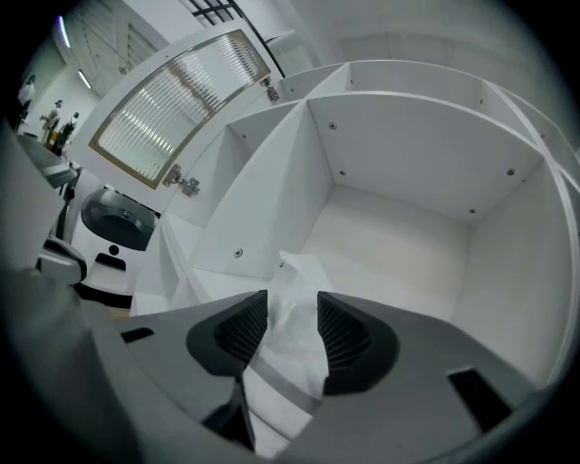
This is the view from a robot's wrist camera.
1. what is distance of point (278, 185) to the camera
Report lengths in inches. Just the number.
8.3
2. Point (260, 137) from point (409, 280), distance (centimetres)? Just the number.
52.4
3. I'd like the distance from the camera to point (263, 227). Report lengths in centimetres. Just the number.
21.5
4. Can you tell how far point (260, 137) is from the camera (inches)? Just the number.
13.8
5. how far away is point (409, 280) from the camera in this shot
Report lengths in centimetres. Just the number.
23.0
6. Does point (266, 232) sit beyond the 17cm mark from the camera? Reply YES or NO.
YES
